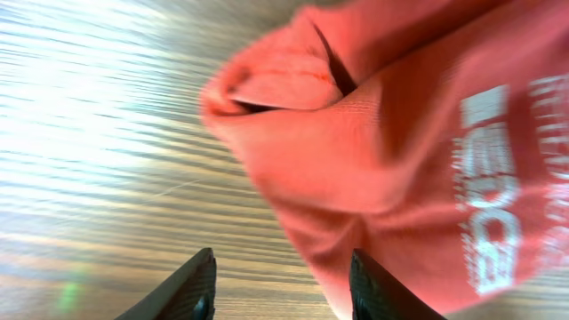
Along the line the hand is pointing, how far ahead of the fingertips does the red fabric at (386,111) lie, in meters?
0.039 m.
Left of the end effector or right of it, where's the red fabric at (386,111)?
Right.
